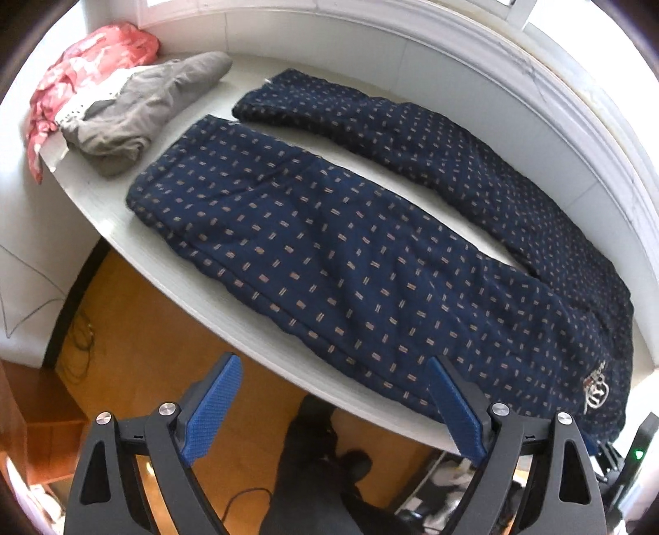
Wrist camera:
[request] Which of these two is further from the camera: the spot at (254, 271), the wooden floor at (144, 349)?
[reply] wooden floor at (144, 349)
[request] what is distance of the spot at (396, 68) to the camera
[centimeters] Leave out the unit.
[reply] 29.3
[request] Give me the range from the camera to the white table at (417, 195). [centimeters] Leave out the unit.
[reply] 25.2
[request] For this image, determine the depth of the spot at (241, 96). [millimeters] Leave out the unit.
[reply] 289
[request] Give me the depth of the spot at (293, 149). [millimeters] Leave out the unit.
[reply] 223
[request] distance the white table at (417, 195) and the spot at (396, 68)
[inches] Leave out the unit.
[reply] 9.8
